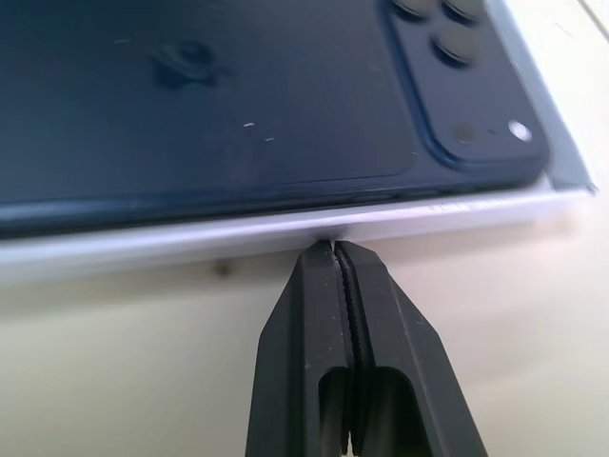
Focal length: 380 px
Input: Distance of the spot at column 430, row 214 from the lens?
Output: 99 mm.
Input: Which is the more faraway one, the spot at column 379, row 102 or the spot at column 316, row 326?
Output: The spot at column 379, row 102.
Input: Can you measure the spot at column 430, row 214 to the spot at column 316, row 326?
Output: 51 mm.
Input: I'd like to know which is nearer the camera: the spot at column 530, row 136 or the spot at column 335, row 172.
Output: The spot at column 335, row 172.
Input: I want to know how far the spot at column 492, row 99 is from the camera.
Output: 114 mm.
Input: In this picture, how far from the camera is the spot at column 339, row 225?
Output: 91 mm.
